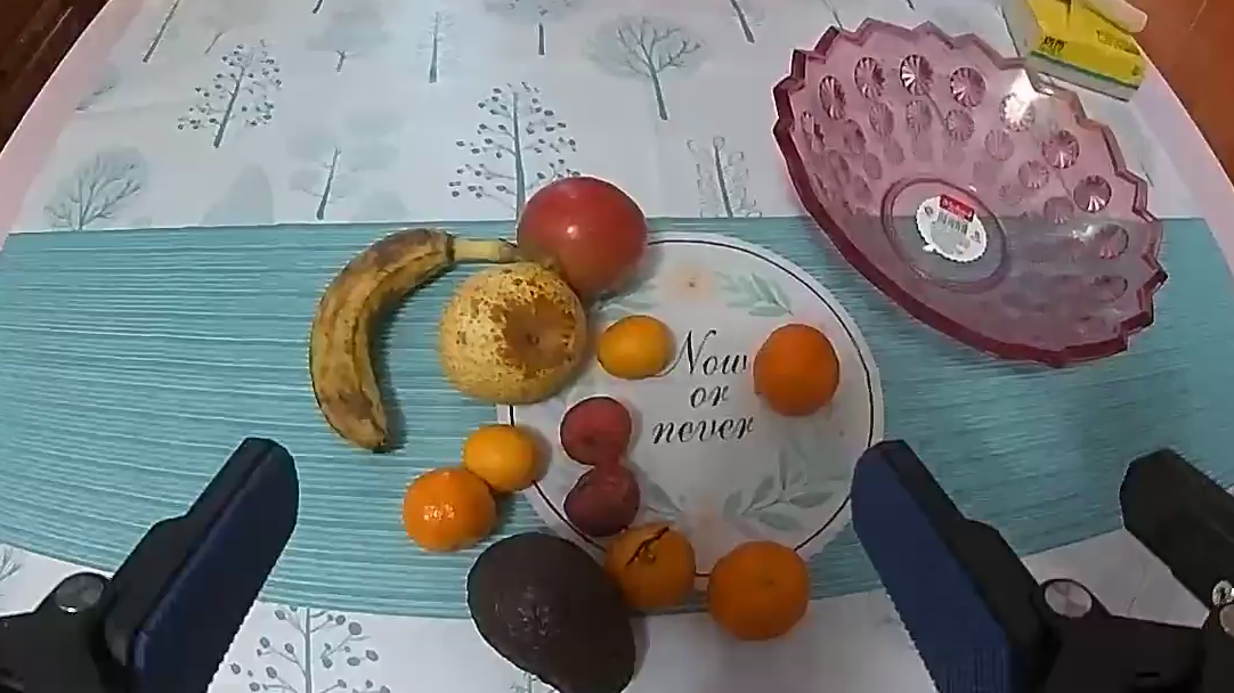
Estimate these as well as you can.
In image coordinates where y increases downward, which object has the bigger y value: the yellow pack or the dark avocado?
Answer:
the dark avocado
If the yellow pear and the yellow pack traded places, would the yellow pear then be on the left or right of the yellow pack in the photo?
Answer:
right
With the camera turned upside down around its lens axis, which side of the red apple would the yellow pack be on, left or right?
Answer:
left
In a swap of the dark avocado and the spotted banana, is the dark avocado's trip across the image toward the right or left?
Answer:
left
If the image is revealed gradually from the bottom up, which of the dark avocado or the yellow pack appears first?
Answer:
the dark avocado
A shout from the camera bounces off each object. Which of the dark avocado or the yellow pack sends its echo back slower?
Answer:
the yellow pack
